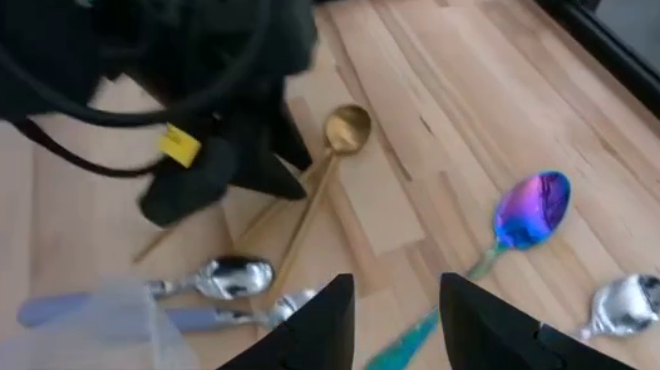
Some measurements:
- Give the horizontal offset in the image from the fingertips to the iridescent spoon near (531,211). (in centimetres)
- 10.7 cm right, approximately.
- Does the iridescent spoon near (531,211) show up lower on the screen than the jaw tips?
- No.
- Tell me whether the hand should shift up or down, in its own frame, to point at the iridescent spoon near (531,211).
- Move the gripper down.
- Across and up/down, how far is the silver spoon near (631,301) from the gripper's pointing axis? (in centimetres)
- Move the gripper 16.1 cm right and 8.5 cm down.
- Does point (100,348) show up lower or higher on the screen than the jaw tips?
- Point (100,348) is lower in the picture.
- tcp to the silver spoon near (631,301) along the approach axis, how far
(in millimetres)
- About 128 mm along the axis.
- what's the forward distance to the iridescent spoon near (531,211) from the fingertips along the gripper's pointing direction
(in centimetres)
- Approx. 17.6 cm.
